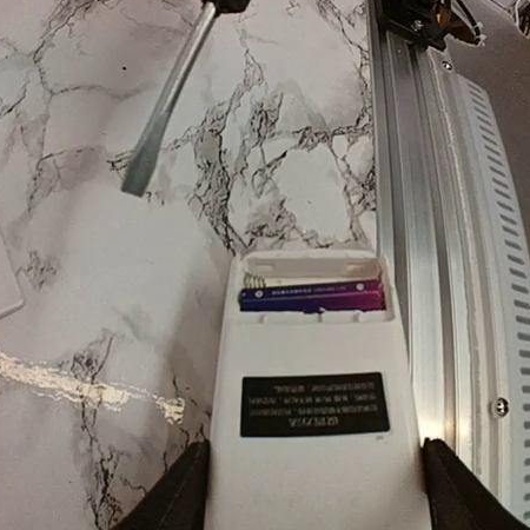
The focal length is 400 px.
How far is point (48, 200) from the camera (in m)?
0.140
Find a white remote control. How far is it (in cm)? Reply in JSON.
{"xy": [318, 417], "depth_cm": 9.2}
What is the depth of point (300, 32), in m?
0.251
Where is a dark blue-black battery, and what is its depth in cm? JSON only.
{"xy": [312, 298], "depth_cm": 12.0}
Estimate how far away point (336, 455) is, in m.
0.086
